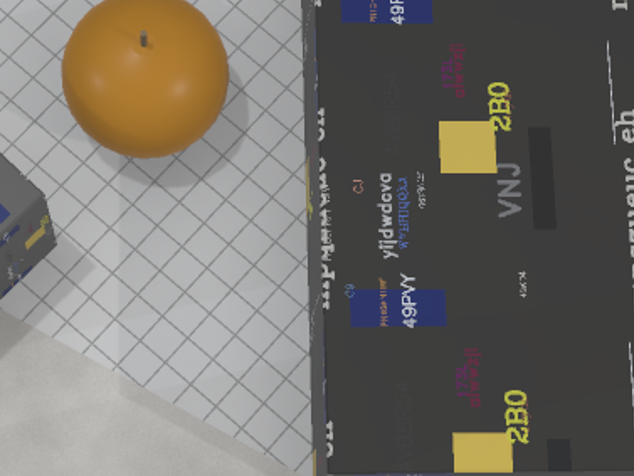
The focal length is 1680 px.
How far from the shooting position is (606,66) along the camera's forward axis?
0.645 meters

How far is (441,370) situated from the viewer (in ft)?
1.987

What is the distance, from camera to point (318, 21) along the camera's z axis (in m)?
0.641

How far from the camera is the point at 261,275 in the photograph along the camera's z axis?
680 millimetres

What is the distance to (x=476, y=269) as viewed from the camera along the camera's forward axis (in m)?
0.618

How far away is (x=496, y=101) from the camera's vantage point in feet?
2.091

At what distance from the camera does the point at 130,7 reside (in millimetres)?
648

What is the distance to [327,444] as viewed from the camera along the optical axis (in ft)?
1.953
